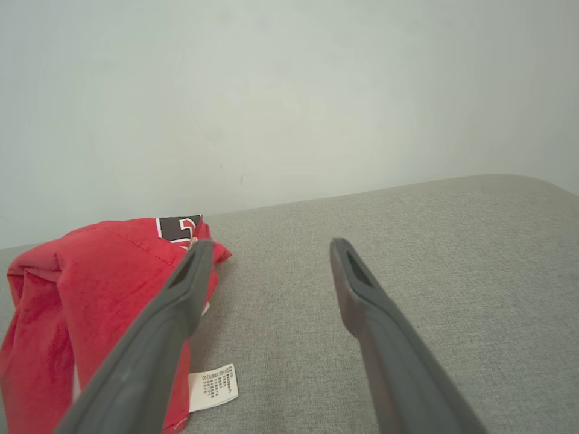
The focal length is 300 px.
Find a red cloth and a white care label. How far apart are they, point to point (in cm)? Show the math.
Red cloth: at (87, 279), depth ≈ 17.4 cm
White care label: at (213, 386), depth ≈ 19.5 cm
Gap across the image ≈ 10.3 cm
Depth gap = 19.5 − 17.4 = 2.1 cm
Straight-line distance = √(gap across the image² + depth gap²) = √(10.3² + 2.1²) = 10.5 cm
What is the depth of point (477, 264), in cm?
25.0
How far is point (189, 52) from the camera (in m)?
0.474
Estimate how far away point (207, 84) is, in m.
0.496
